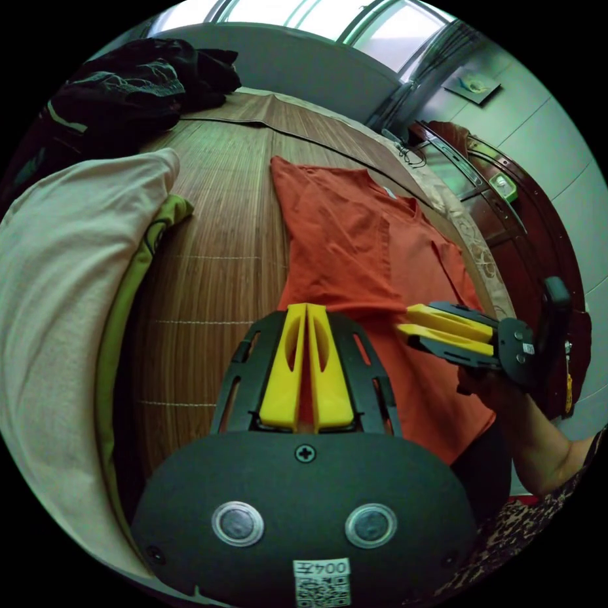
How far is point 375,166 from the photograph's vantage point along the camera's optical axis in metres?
0.62

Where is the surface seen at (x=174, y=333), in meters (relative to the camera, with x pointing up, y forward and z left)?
(-0.031, 0.170, 0.140)

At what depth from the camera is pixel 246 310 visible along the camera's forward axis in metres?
0.21

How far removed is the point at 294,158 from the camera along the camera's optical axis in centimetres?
40.4

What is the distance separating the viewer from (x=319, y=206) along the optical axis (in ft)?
1.09

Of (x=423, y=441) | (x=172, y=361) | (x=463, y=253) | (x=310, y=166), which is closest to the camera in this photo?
(x=172, y=361)

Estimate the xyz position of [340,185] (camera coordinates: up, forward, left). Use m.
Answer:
(0.308, 0.417, -0.093)

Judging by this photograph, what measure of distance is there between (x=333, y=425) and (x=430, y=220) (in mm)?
903

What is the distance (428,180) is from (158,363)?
67.68 inches

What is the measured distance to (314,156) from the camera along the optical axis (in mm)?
449

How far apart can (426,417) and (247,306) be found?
34.7 cm

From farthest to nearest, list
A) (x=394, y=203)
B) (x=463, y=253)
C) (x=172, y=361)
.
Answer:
1. (x=463, y=253)
2. (x=394, y=203)
3. (x=172, y=361)

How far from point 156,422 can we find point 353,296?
0.30m

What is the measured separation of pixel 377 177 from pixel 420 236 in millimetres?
293

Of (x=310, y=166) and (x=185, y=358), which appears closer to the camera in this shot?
(x=185, y=358)

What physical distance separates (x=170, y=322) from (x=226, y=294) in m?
0.07

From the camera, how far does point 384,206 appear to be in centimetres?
47.5

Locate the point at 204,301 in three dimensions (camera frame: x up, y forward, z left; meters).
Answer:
(0.004, 0.196, 0.116)

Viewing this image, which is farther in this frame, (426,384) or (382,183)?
(382,183)

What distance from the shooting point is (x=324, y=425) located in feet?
0.20

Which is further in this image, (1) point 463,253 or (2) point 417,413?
(1) point 463,253

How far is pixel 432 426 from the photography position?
0.795 feet

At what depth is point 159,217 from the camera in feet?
0.48
